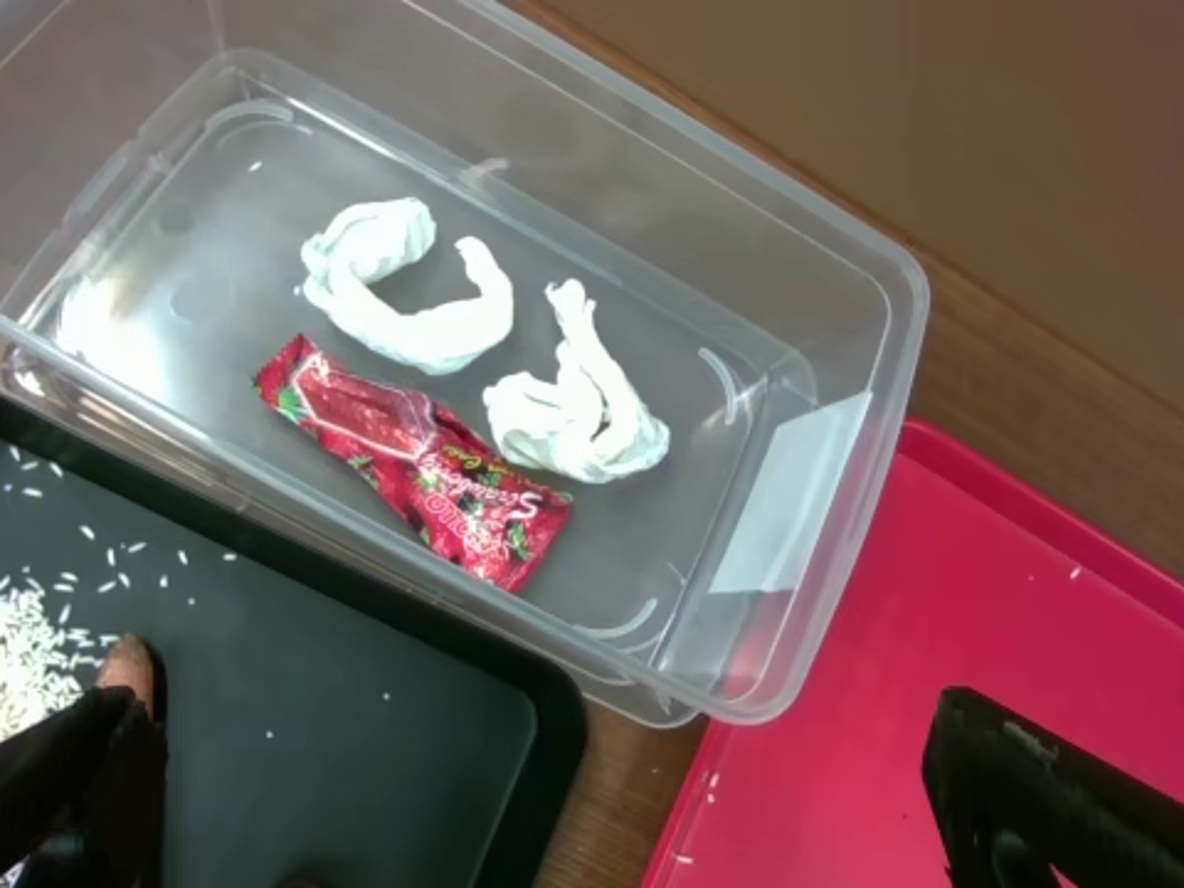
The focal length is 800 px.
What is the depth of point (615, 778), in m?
0.32
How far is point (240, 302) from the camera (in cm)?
33.7
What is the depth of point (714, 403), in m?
0.37
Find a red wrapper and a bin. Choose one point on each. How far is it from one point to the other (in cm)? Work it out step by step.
Red wrapper: pixel (415, 462), depth ≈ 32.2 cm
Bin: pixel (839, 275), depth ≈ 31.3 cm
Difference in the image plane ≈ 18.3 cm
Depth difference = 32.2 - 31.3 = 0.9 cm
Total distance = √(difference in the image plane² + depth difference²) = √(18.3² + 0.9²) = 18.3 cm
